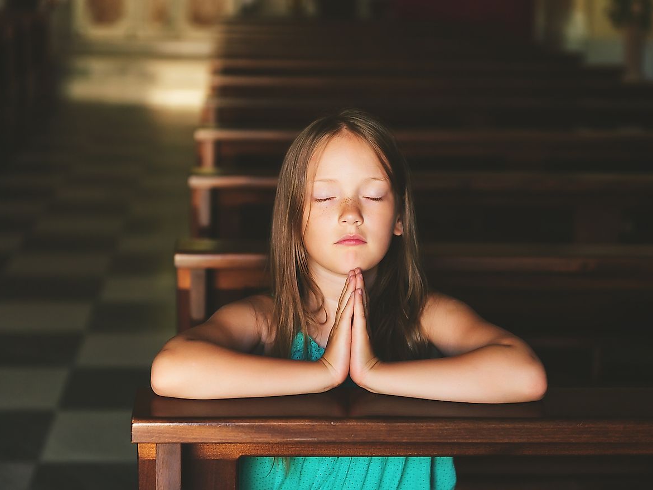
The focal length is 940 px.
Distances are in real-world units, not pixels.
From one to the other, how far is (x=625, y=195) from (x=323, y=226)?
156 centimetres

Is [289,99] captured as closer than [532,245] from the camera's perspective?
No

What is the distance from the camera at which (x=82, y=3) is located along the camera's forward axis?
1178 centimetres

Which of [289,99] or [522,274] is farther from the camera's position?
[289,99]

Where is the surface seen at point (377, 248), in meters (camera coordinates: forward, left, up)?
(1.34, -0.07, 0.00)

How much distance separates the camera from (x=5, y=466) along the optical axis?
2.27m

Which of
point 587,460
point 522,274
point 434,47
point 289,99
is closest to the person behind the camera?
point 587,460

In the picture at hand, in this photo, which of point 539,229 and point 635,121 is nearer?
point 539,229

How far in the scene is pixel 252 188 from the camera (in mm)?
2512

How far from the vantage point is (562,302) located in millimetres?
2096

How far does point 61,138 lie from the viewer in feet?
22.9

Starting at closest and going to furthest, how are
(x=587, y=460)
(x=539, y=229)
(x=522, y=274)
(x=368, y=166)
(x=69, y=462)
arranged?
(x=368, y=166)
(x=587, y=460)
(x=522, y=274)
(x=69, y=462)
(x=539, y=229)

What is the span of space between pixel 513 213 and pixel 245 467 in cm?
219

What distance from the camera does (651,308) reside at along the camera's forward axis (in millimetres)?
2094

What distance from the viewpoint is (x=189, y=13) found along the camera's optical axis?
39.7 feet

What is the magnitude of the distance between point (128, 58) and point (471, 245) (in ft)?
30.7

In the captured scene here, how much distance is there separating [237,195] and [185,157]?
3.96m

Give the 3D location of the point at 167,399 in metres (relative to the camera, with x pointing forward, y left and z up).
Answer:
(1.10, 0.19, -0.18)

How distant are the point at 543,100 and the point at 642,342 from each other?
2.14m

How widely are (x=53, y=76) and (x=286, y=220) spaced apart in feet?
26.2

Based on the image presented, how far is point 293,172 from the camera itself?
4.62ft

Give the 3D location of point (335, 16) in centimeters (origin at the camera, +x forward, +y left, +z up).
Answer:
(1273, -13, 308)

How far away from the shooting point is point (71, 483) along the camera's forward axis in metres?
2.19
